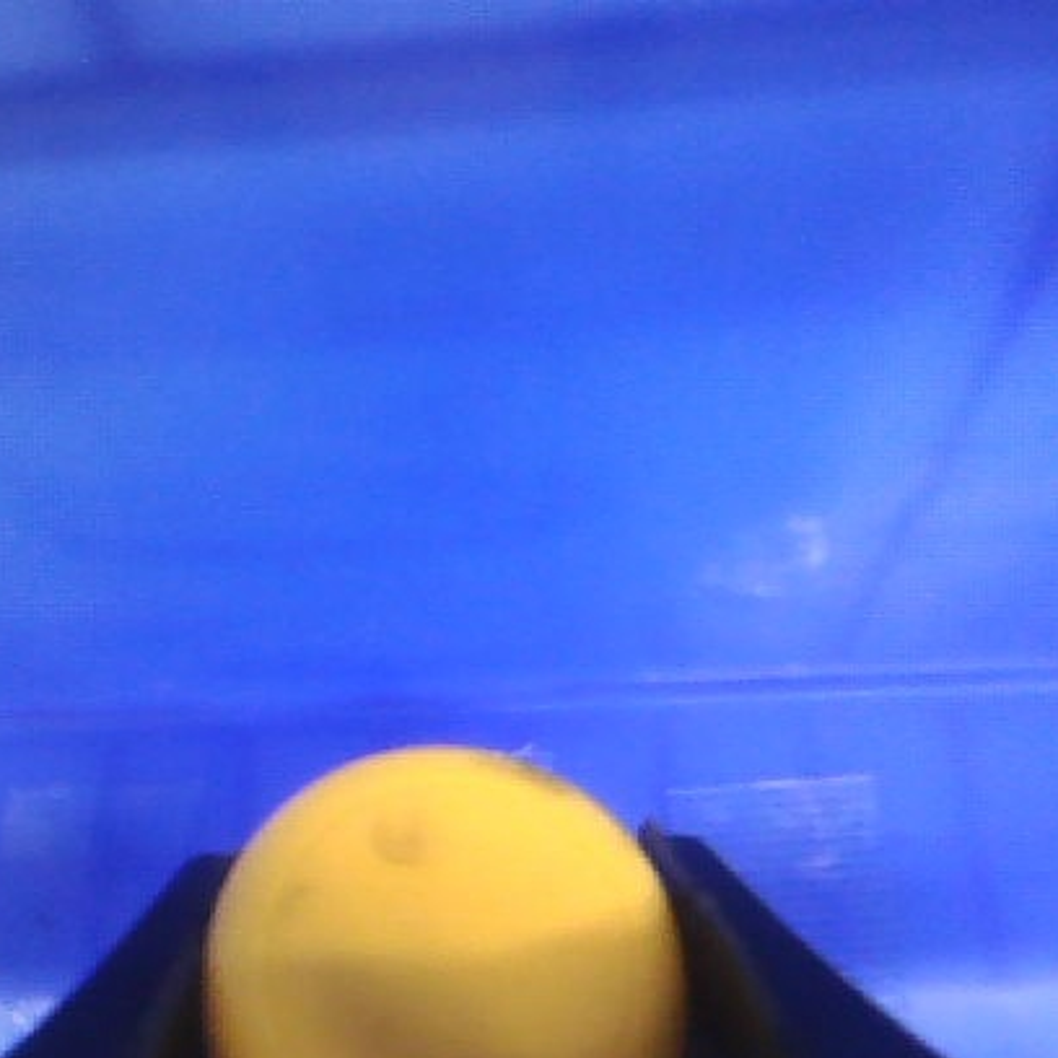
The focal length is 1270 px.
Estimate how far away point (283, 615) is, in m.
0.178
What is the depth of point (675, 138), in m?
0.103
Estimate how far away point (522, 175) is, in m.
0.106
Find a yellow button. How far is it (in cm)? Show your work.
Location: (447, 999)
Edges: (208, 994), (683, 994)
Size in pixels = 683 - 208 = 475 px
Real size ~ 3.5 cm
Depth = focal length * real size / size in pixels = 1270 * 3.5 / 475 = 9.4 cm
